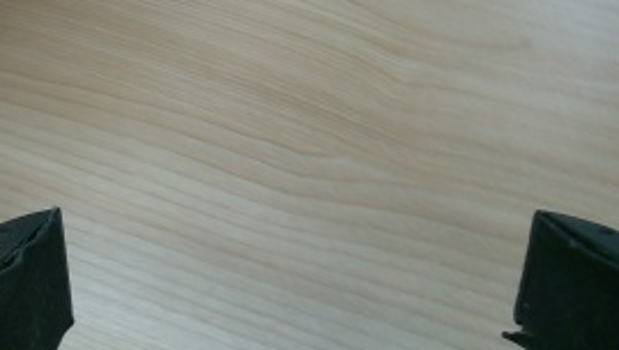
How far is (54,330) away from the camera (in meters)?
0.081

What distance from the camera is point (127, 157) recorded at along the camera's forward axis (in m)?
0.181

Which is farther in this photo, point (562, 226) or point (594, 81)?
point (594, 81)

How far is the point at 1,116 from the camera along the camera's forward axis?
18.3cm

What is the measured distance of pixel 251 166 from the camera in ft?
0.610

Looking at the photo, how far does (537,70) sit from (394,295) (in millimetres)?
130

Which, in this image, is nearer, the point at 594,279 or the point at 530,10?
the point at 594,279

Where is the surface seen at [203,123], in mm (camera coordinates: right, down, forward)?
(-42, -20, 194)

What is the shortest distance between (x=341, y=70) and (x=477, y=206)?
7.9 cm

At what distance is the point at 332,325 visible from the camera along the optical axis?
0.157m

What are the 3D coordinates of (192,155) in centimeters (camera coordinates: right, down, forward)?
(-4.4, -0.7, 18.5)

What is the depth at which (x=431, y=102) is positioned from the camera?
0.706 ft

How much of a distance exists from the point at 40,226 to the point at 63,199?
0.098 meters

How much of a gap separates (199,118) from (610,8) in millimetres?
209

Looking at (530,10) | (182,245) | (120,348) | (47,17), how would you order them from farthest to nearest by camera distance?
1. (530,10)
2. (47,17)
3. (182,245)
4. (120,348)

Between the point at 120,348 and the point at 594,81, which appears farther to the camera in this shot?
the point at 594,81

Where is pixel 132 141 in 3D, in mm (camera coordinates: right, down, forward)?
(-68, -13, 185)

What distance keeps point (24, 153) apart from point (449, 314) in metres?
0.161

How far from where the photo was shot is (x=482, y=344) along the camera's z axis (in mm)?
161

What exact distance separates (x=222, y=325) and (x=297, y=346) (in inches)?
0.95

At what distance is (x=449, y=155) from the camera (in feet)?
0.660

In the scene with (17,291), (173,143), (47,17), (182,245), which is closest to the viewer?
(17,291)

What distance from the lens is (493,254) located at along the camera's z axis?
18.0cm
